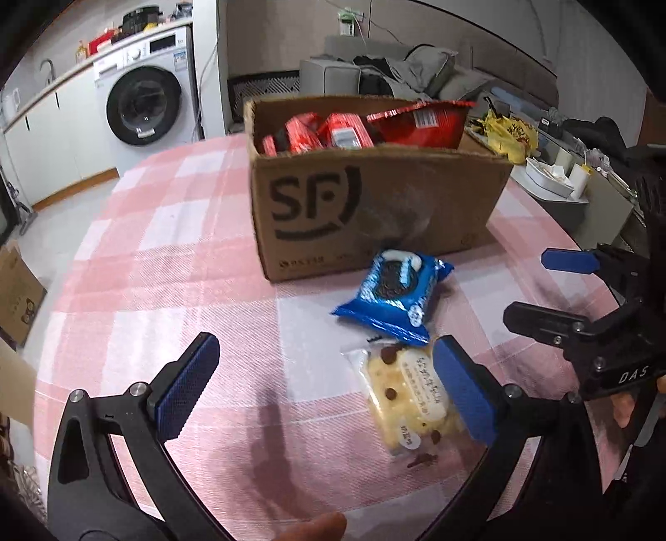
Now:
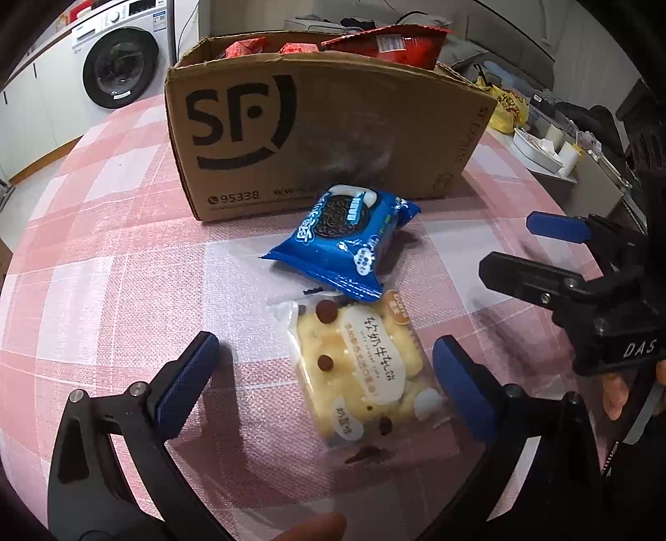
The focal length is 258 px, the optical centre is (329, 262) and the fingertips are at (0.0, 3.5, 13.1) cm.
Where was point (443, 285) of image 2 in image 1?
[473, 326]
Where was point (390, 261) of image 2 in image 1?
[431, 310]
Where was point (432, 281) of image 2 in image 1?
[464, 324]
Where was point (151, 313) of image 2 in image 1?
[231, 361]
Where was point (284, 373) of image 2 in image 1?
[356, 404]
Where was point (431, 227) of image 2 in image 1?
[460, 277]
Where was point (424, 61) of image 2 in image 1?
[453, 135]
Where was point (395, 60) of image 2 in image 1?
[430, 136]
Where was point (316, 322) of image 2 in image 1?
[381, 363]
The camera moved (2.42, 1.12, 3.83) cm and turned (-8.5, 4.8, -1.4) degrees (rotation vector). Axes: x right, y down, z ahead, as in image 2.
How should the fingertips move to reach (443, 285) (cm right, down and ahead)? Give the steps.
Match in image 1: (473, 326)
Lens distortion: too large to triangulate
Depth by eye ≈ 15.3 cm
Right of the camera ≈ 7.3 cm
Down from the camera ≈ 1.5 cm
From the fingertips = (right, down, depth) - fingertips = (7.3, 1.5, 15.3) - (0.0, 3.5, 13.1) = (7.3, -2.0, 2.2) cm
Between the fingers? no
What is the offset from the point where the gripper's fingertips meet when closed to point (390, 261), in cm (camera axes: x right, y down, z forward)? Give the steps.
Match in image 1: (431, 310)
Lens distortion: too large to triangulate
Depth by eye ≈ 16.0 cm
Right of the camera = (x - centre x) × depth / focal length = (390 - 329) × 16.0 / 258 = 3.8 cm
Down from the camera = (y - centre y) × depth / focal length = (261 - 262) × 16.0 / 258 = -0.1 cm
From the fingertips = (right, down, depth) - fingertips = (3.8, -0.1, 16.0) - (0.0, 3.5, 13.1) = (3.8, -3.6, 2.9) cm
Between the fingers? no
